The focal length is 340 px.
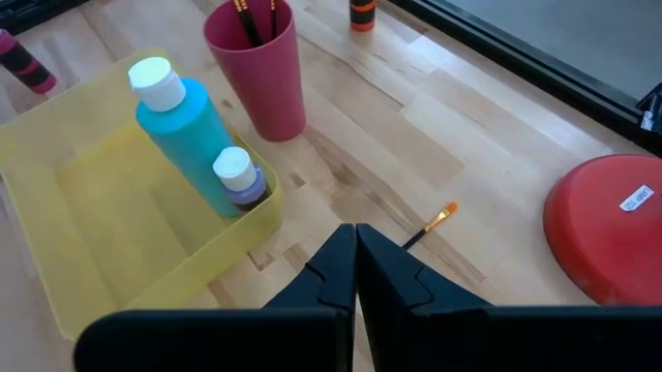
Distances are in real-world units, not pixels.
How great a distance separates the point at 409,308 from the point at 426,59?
0.407 m

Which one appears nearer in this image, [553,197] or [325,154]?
[553,197]

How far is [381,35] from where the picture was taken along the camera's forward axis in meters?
0.443

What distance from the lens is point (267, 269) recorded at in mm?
303

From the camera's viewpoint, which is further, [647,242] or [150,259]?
[150,259]

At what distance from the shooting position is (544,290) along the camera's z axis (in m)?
0.272

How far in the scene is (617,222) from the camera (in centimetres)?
26.6

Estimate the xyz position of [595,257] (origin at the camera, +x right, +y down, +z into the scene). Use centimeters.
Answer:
(20.5, 5.7, 25.6)

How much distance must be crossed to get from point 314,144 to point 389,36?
192mm

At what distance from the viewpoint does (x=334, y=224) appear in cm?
31.8

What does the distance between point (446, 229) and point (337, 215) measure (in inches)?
3.95

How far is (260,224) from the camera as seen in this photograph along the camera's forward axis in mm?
284

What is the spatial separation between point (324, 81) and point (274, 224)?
0.653 feet

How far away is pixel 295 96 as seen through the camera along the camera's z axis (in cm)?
32.9

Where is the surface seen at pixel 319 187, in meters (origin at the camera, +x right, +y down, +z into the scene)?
(-0.010, 0.004, 0.339)

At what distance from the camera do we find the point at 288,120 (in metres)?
0.346

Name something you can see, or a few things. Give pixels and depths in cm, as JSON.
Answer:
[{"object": "smaller bottle", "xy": [240, 177], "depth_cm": 23.5}]
